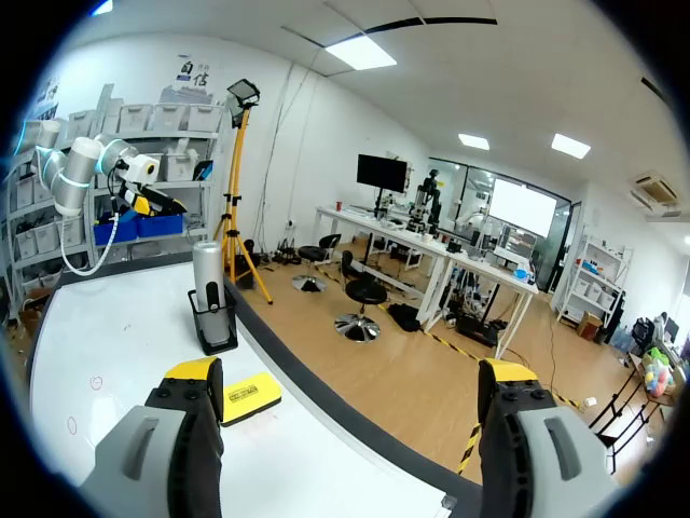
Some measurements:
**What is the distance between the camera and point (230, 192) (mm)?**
approximately 1887 mm

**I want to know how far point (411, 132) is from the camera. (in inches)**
approximately 174.1 in

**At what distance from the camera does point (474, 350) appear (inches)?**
approximately 68.0 in

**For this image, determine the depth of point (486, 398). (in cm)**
approximately 6.7 cm

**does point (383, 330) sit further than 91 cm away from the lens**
yes

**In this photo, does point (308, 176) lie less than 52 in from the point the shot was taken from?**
no

